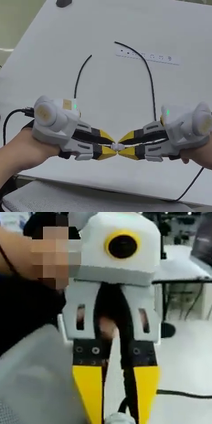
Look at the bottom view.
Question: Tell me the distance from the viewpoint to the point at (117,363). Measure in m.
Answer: 0.441m

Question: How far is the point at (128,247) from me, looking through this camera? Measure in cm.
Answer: 13.5cm

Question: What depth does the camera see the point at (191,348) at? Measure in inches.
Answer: 17.9in

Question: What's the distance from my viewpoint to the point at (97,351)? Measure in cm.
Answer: 14.4cm

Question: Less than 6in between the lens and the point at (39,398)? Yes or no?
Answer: no

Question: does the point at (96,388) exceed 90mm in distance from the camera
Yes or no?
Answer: yes

